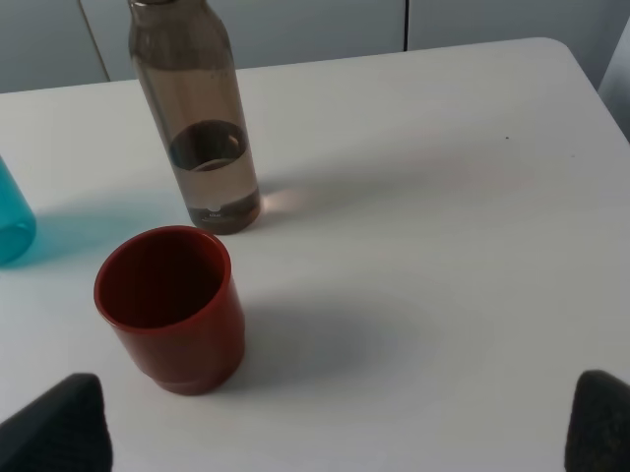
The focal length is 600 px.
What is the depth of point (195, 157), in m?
0.431
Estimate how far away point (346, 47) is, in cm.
79.3
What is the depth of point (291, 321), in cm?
43.5
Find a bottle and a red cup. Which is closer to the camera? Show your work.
Bottle: at (180, 51), depth ≈ 36.9 cm
Red cup: at (164, 292), depth ≈ 41.7 cm
Compare the depths: 36.9 < 41.7
Answer: bottle
